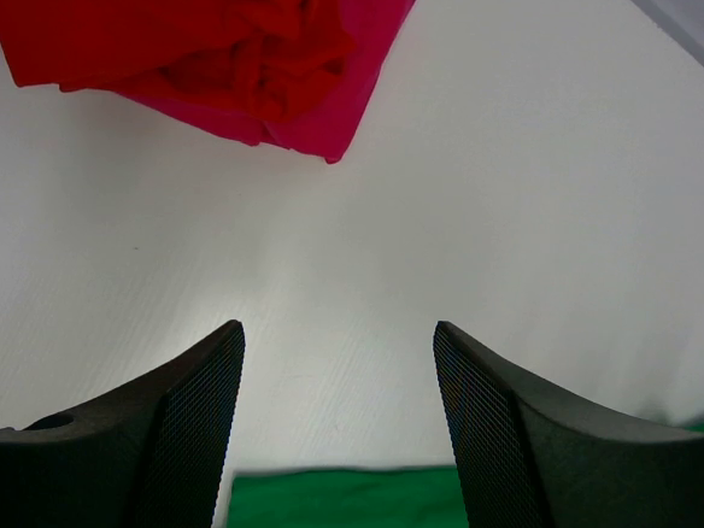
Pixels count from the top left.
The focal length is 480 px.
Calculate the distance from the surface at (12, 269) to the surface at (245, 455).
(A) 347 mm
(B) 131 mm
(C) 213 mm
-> C
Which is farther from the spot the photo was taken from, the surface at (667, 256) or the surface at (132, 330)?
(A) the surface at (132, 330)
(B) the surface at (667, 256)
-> B
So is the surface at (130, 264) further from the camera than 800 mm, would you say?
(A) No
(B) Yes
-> A
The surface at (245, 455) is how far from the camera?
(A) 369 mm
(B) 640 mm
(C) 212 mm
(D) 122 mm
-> A
